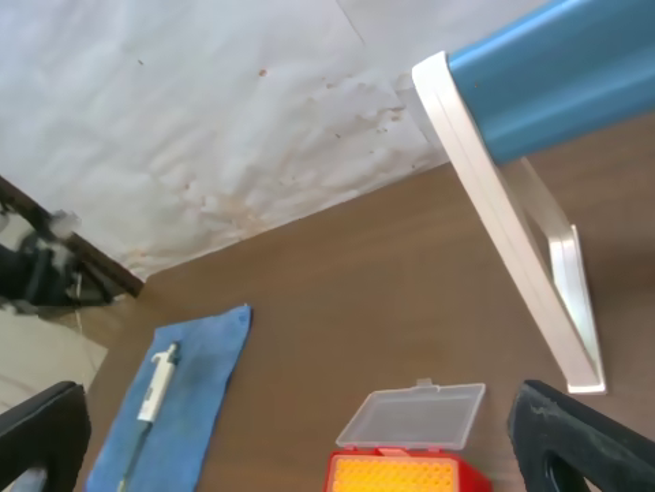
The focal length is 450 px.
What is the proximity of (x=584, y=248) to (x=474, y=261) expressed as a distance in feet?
0.356

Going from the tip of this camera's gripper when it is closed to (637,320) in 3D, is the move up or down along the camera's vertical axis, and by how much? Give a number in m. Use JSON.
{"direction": "down", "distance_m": 0.029}

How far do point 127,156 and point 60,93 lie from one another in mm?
145

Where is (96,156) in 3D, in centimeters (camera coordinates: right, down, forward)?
(-44.1, -17.0, 82.1)

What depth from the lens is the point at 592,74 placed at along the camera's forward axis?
23.0 cm

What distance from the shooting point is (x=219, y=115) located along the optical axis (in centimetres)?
67.9

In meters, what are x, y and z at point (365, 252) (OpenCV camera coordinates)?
(0.052, 0.009, 0.641)

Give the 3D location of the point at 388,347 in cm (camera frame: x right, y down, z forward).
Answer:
(6.8, 11.6, 51.5)

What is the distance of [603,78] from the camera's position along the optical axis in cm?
22.9

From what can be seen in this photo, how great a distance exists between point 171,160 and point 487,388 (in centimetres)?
62.6

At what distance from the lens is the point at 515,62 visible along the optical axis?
9.33 inches

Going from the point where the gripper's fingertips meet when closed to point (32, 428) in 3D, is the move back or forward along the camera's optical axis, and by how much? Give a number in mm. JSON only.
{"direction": "back", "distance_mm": 22}

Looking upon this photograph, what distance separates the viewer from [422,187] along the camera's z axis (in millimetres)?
644

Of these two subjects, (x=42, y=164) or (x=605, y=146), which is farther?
(x=42, y=164)

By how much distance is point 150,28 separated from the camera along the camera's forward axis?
59.3cm

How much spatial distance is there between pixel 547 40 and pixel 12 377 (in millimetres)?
1945

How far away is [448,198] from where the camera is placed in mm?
599

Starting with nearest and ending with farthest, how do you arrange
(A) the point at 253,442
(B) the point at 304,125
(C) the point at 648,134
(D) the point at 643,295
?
(D) the point at 643,295 → (C) the point at 648,134 → (A) the point at 253,442 → (B) the point at 304,125

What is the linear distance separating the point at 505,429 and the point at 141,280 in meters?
1.002

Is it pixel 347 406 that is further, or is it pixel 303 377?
pixel 303 377

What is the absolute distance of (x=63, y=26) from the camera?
621 mm

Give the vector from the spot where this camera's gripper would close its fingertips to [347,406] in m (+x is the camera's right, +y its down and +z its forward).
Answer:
(0.028, 0.148, 0.402)

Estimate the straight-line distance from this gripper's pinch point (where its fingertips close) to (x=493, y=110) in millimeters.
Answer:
214

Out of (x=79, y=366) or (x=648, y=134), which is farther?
(x=79, y=366)

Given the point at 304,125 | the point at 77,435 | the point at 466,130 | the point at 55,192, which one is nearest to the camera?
the point at 77,435

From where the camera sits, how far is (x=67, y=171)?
874mm

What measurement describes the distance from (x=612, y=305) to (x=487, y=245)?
144mm
